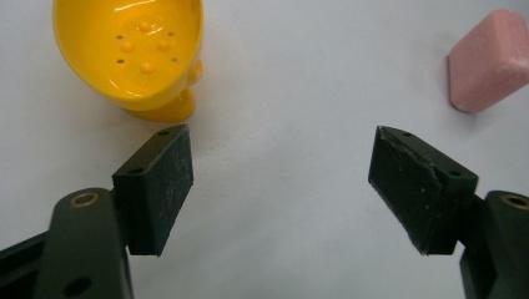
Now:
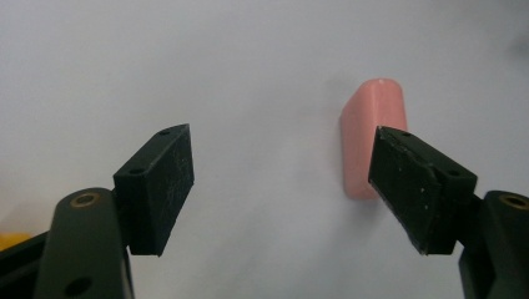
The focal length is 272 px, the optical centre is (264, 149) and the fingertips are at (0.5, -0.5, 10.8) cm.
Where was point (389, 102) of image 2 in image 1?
[516, 26]
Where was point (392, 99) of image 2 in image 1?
[518, 26]
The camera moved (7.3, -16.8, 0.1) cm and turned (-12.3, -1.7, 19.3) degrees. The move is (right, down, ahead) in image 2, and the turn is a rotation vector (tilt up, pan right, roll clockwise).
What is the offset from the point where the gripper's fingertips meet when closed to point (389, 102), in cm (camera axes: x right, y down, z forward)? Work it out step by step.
Same point in image 1: (516, 26)
Lens distortion: small
Without the rotation = (516, 26) rotated by (12.3, 1.7, -19.3) degrees = (501, -158)
Shift in y = -158 - 102 = -260 px
Pixels from centre = -158 - 149 = -307 px
Depth = (focal length × move down - pixels from centre × move ahead) / shift = (272 × (-16.8) - (-307) × 0.1) / (-260) = (-4569.6 - (-30.7)) / (-260) = -4538.9 / (-260) = 17.5 cm
Right of the camera = (x - centre x) × depth / focal length = (389 - 264) × 17.5 / 272 = 8.0 cm
Down from the camera = (y - centre y) × depth / focal length = (102 - 149) × 17.5 / 272 = -3.0 cm
Offset = (right, down, depth) - fingertips = (8.0, -3.0, 17.5) - (0.5, -0.5, 10.8) = (7.5, -2.5, 6.7) cm
Between the fingers? no
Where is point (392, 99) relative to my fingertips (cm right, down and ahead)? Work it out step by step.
Same point in image 1: (518, 26)
Lens distortion: small
Without the rotation = (518, 26) rotated by (12.3, 1.7, -19.3) degrees = (503, -159)
Shift in y = -159 - 99 = -258 px
Pixels from centre = -159 - 149 = -308 px
Depth = (focal length × move down - pixels from centre × move ahead) / shift = (272 × (-16.8) - (-308) × 0.1) / (-258) = (-4569.6 - (-30.8)) / (-258) = -4538.8 / (-258) = 17.6 cm
Right of the camera = (x - centre x) × depth / focal length = (392 - 264) × 17.6 / 272 = 8.3 cm
Down from the camera = (y - centre y) × depth / focal length = (99 - 149) × 17.6 / 272 = -3.2 cm
Offset = (right, down, depth) - fingertips = (8.3, -3.2, 17.6) - (0.5, -0.5, 10.8) = (7.8, -2.7, 6.8) cm
Between the fingers? no
